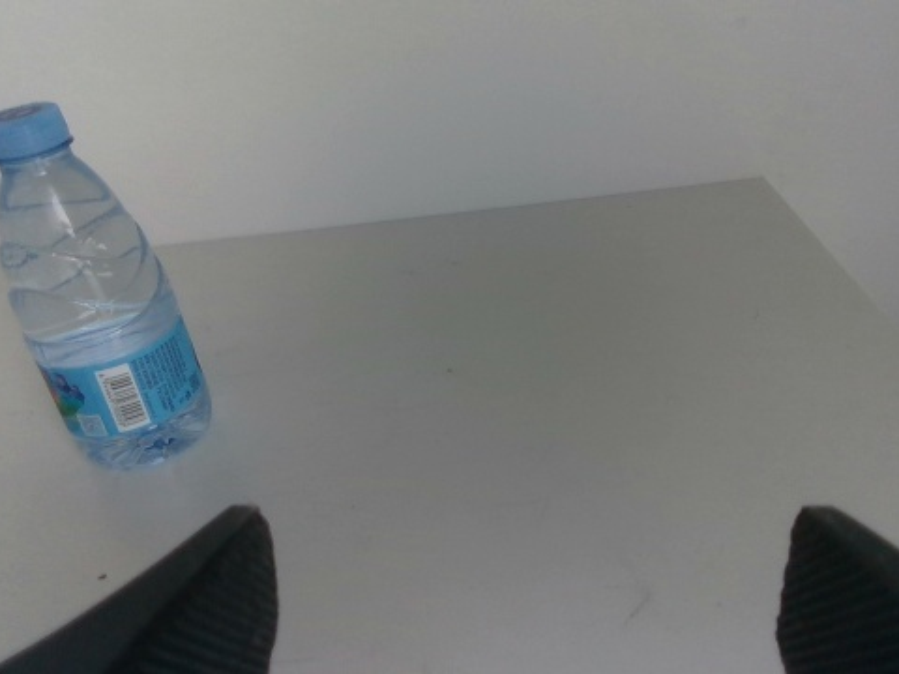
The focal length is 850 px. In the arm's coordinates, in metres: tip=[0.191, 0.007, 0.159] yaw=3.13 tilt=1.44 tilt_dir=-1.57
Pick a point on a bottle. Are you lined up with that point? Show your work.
Bottle: pixel (94, 302)
Going straight down, the gripper lands: below the image
Offset right in the image ≈ -0.179 m
Offset up in the image ≈ 0.233 m
Image right, in the arm's axes = (cos(yaw), sin(yaw)) = (cos(3.13), sin(3.13)) = (-1.000, 0.012)
Image up, in the arm's axes = (-sin(yaw), cos(yaw)) = (-0.012, -1.000)
Move = offset right × image right + offset up × image up = -0.179 × (-1.000, 0.012) + 0.233 × (-0.012, -1.000) = (0.176, -0.235) m
Target = tip + move = (0.191, 0.007) + (0.176, -0.235) = (0.367, -0.228) m
Distance to move = √(0.176² + (-0.235)²) = 0.294 m
Lined up (within 0.02 m)? 0.294 ≥ 0.02, so no
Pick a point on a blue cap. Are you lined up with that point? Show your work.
Blue cap: pixel (23, 131)
Going straight down, the gripper lands: below the image
Offset right in the image ≈ -0.187 m
Offset up in the image ≈ 0.239 m
Image right, in the arm's axes = (cos(yaw), sin(yaw)) = (cos(3.13), sin(3.13)) = (-1.000, 0.012)
Image up, in the arm's axes = (-sin(yaw), cos(yaw)) = (-0.012, -1.000)
Move = offset right × image right + offset up × image up = -0.187 × (-1.000, 0.012) + 0.239 × (-0.012, -1.000) = (0.184, -0.241) m
Target = tip + move = (0.191, 0.007) + (0.184, -0.241) = (0.375, -0.234) m
Distance to move = √(0.184² + (-0.241)²) = 0.303 m
Lined up (within 0.02 m)? 0.303 ≥ 0.02, so no
